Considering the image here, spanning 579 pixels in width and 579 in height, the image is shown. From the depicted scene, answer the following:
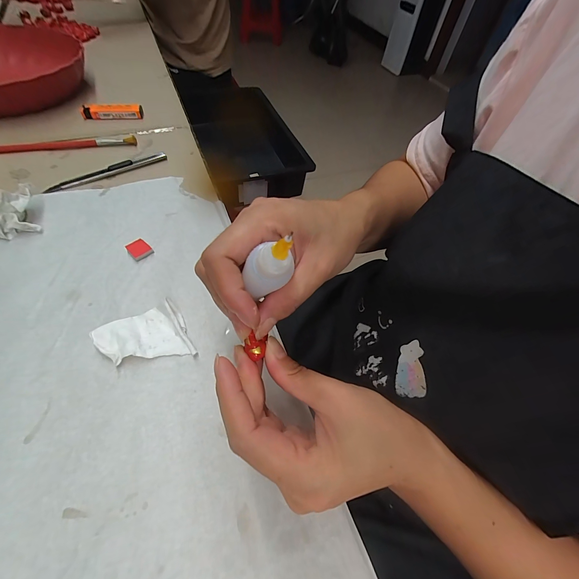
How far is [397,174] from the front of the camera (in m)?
0.292

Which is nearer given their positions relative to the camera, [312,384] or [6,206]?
[312,384]

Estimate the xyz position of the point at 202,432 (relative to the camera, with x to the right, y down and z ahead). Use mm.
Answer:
(-61, 100, 200)

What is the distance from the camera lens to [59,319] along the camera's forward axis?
0.782 ft

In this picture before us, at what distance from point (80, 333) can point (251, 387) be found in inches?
6.80

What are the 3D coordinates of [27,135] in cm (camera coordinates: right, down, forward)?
(-36.2, -21.4, 39.4)

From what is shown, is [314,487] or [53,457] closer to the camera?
[314,487]

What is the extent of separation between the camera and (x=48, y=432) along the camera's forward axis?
192 mm

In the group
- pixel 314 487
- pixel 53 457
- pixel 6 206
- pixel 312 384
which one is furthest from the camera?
pixel 6 206

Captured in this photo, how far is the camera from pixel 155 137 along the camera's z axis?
1.350 ft

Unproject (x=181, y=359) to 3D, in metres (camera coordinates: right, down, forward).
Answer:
(-0.085, 0.056, 0.226)

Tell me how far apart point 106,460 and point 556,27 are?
384 millimetres

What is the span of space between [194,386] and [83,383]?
3.21 inches

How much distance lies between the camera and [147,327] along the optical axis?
23.6cm

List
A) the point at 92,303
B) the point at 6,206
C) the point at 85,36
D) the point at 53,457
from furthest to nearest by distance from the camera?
the point at 85,36 → the point at 6,206 → the point at 92,303 → the point at 53,457

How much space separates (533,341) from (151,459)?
0.784ft

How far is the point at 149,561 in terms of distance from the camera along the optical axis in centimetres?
16.1

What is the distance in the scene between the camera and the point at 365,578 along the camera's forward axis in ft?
0.522

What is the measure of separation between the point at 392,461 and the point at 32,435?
227mm

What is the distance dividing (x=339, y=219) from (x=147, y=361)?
179 mm

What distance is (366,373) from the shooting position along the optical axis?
0.769 ft

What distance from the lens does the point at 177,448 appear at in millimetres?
193

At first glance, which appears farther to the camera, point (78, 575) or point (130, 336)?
point (130, 336)
